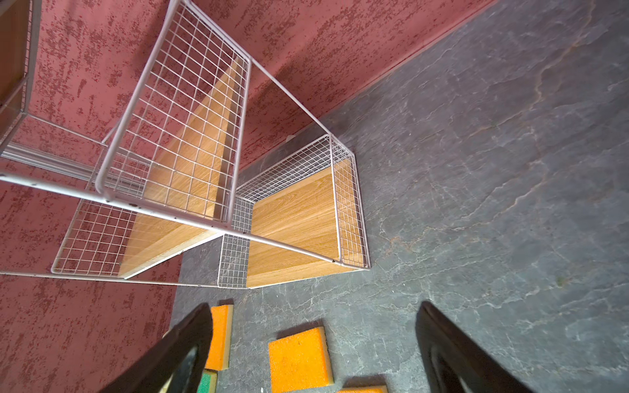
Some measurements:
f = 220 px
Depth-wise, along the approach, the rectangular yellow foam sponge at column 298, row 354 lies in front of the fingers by 14.3 centimetres.
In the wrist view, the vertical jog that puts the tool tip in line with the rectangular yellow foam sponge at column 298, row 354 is 28.7 centimetres down.
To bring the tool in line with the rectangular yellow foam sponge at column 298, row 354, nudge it left.
